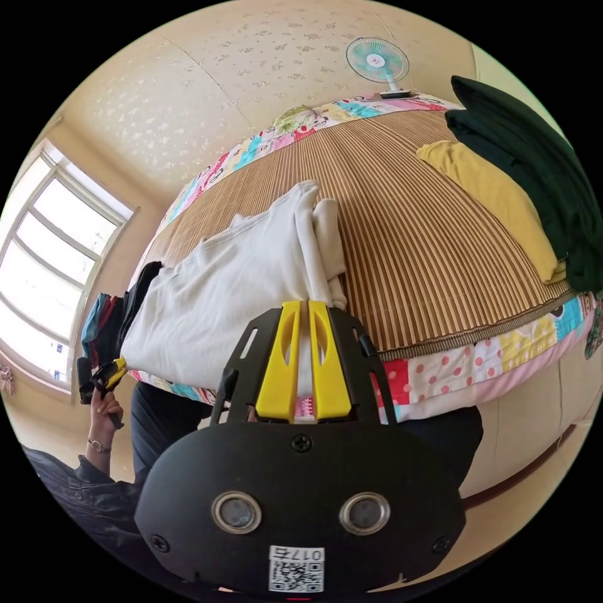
Comparing how far the surface at 180,178 and the surface at 209,202 are from the camera, the farther is the surface at 180,178.
Of the surface at 241,208 and the surface at 353,276, the camera is closer to the surface at 353,276.
Looking at the surface at 351,279 and the surface at 354,174, the camera sits closer to the surface at 351,279.
Taking depth into account, the surface at 354,174 and the surface at 352,230 are 185 mm apart.
